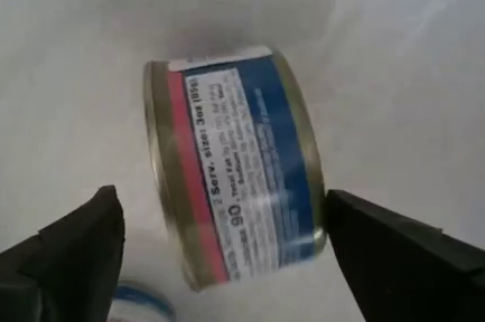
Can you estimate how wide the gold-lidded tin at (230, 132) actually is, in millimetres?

about 44 mm

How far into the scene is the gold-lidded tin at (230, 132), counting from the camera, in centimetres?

about 9.6 cm

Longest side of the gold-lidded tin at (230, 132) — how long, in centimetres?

about 6.6 cm

